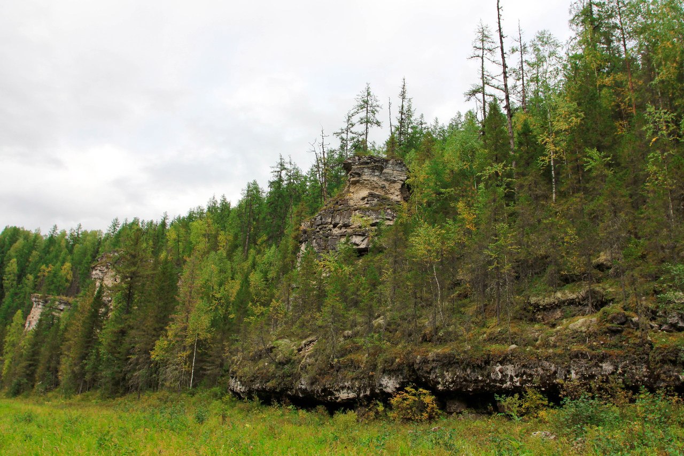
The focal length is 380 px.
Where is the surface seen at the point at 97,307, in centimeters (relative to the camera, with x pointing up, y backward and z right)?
(-1012, -4772, -3108)

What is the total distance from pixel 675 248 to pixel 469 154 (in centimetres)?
2274

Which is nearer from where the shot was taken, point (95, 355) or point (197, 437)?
point (197, 437)

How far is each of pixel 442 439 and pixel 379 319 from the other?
14559 mm

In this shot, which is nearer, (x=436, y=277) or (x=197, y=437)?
(x=197, y=437)

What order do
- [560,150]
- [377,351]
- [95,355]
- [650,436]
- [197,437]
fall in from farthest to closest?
[95,355] → [560,150] → [377,351] → [197,437] → [650,436]

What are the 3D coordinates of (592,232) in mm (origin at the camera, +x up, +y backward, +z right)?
(-240, -18766, 12515)

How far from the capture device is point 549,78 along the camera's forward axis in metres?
44.4

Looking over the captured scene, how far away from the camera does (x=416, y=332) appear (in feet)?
73.7

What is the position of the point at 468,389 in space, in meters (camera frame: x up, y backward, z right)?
(-8.00, -18.61, 6.29)

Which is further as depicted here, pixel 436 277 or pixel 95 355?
pixel 95 355

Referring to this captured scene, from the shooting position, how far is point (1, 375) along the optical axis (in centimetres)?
7069

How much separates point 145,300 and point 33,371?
3208 cm

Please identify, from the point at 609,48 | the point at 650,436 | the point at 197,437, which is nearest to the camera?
the point at 650,436

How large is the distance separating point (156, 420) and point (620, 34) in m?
46.9

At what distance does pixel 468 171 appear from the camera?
3672 cm

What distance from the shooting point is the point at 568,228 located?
20.5 metres

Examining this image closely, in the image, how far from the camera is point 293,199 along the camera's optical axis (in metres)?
71.4

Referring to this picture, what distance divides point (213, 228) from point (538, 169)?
62.5m

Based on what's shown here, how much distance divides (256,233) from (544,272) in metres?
56.9

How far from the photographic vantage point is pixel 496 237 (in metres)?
22.2

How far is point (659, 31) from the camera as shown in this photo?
3041 centimetres

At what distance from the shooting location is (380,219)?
135 ft
